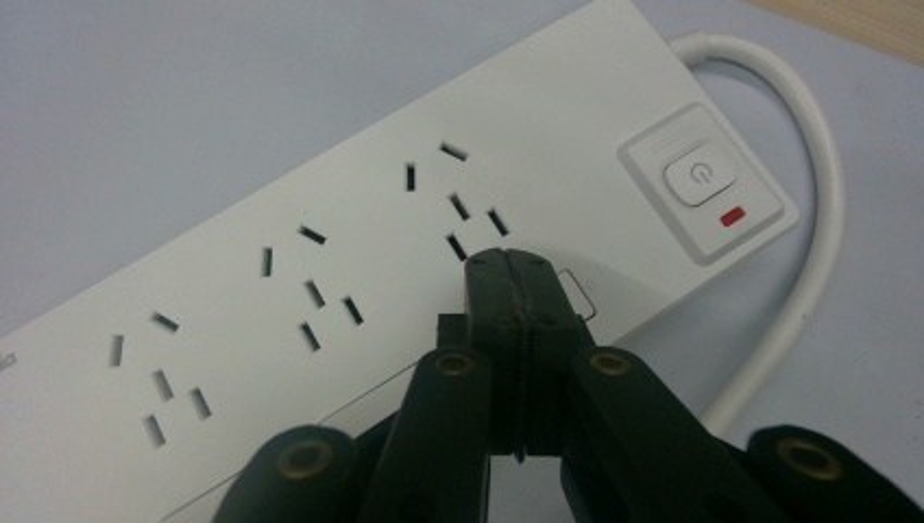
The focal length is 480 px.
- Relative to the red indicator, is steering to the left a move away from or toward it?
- away from
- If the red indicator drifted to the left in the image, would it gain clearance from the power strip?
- no
